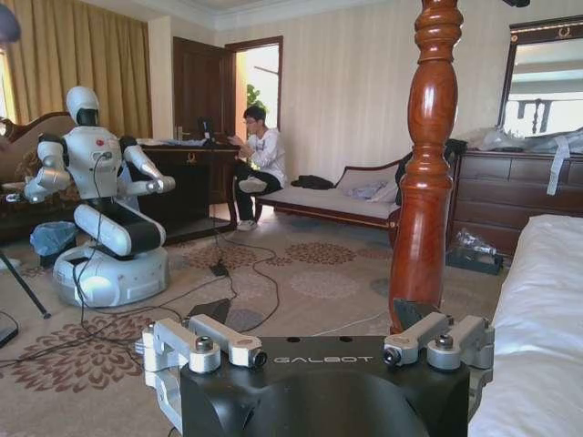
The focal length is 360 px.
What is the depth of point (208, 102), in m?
4.593
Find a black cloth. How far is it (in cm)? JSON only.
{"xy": [458, 147], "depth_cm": 283.7}
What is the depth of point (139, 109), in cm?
478.2
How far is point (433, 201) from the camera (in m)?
0.618
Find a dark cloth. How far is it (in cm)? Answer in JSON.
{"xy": [314, 182], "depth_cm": 402.5}
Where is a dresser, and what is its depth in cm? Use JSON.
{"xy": [501, 187], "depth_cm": 278.4}
